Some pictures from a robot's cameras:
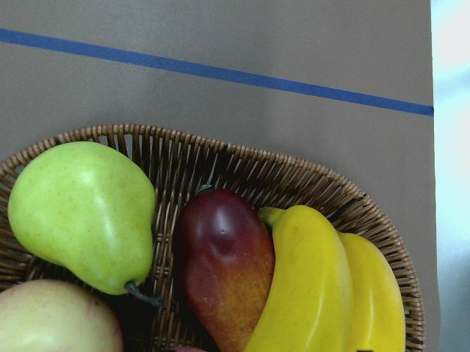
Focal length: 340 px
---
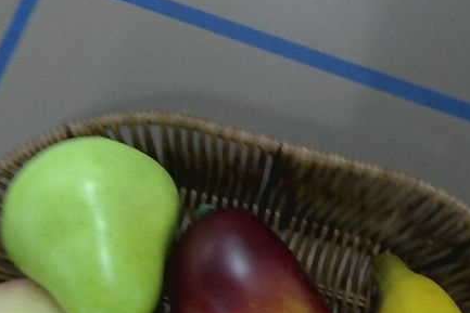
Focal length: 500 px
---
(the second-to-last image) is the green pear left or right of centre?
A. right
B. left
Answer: B
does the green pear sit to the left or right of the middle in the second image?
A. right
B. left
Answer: B
